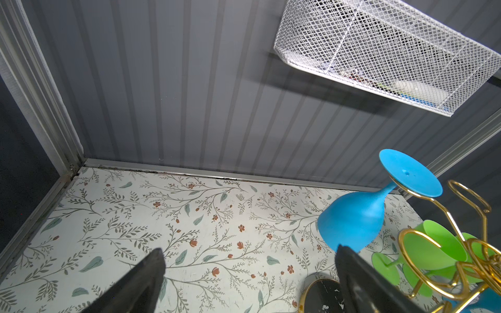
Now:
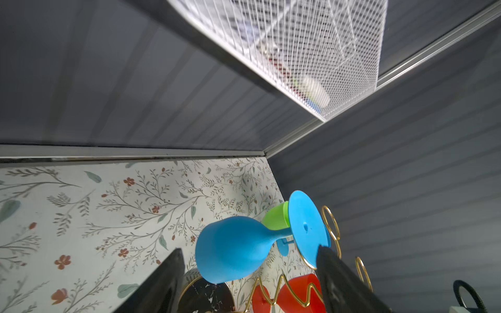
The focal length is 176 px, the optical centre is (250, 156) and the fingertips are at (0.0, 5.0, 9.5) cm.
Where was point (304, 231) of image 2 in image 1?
[406, 175]
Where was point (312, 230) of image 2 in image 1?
[417, 176]
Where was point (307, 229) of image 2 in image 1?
[409, 175]
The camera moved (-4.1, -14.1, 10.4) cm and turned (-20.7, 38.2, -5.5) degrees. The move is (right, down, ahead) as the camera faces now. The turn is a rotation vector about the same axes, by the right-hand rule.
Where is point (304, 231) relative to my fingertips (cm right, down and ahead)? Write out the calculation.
Match in image 1: (406, 175)
Lens distortion: small
Corrected for the turn = (406, 175) rotated by (20.7, -38.2, 5.5) degrees = (262, 118)
Disparity in y = 118 - 231 = -113 px
Pixels from centre = 118 - 156 = -38 px
Depth = (focal length * move down - pixels from centre * move ahead) / disparity = (176 * (-14.1) - (-38) * 10.4) / (-113) = (-2481.6 - (-395.2)) / (-113) = -2086.4 / (-113) = 18.5 cm
Right of the camera ~ 5.7 cm
Down from the camera ~ 7.4 cm
Offset = (right, down, depth) - fingertips = (5.7, 7.4, 18.5) - (0.0, 5.0, 9.5) = (5.7, 2.4, 9.0) cm
Would the fingertips close on that exact spot? no
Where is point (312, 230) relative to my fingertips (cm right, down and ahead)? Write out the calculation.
Match in image 1: (417, 176)
Lens distortion: small
Corrected for the turn = (417, 176) rotated by (20.7, -38.2, 5.5) degrees = (267, 120)
Disparity in y = 120 - 230 = -110 px
Pixels from centre = 120 - 156 = -36 px
Depth = (focal length * move down - pixels from centre * move ahead) / disparity = (176 * (-14.1) - (-36) * 10.4) / (-110) = (-2481.6 - (-374.4)) / (-110) = -2107.2 / (-110) = 19.2 cm
Right of the camera ~ 6.8 cm
Down from the camera ~ 7.6 cm
Offset = (right, down, depth) - fingertips = (6.8, 7.6, 19.2) - (0.0, 5.0, 9.5) = (6.8, 2.6, 9.7) cm
Would the fingertips close on that exact spot? no
